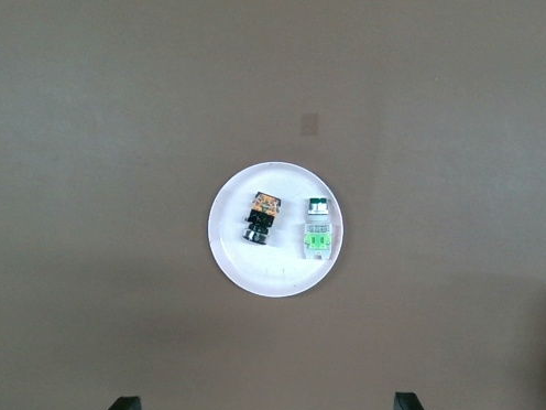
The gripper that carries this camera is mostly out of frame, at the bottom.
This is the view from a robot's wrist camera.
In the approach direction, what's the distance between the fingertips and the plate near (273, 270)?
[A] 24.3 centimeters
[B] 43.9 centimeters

[B] 43.9 centimeters

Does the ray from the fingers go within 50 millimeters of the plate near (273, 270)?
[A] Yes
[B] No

[A] Yes

